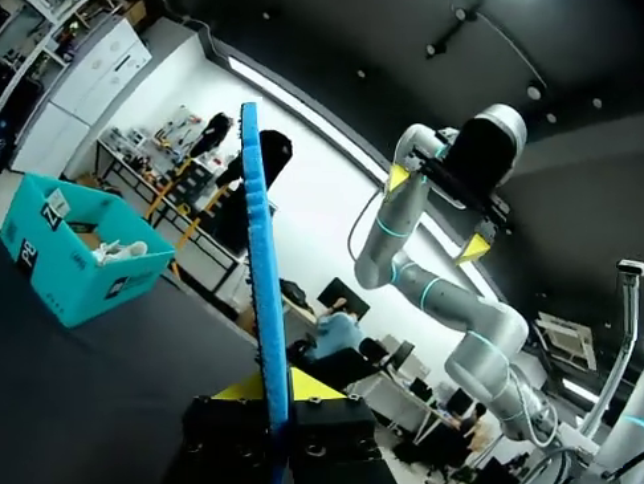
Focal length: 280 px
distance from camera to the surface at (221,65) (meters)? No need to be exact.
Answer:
3.2 m, roughly.
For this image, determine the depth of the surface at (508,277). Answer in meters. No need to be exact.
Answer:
I'd say 3.4 m.
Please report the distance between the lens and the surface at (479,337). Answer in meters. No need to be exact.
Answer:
0.5 m or so.
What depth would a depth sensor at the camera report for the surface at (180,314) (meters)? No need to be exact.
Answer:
The depth is 0.8 m.
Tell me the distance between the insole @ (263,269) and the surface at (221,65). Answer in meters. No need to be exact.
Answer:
Just about 4.2 m.
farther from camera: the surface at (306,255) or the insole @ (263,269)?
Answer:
The surface at (306,255) is further away.
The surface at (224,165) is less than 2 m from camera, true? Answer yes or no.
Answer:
No
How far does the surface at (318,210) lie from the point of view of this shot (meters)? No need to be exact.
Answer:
3.4 m or so.
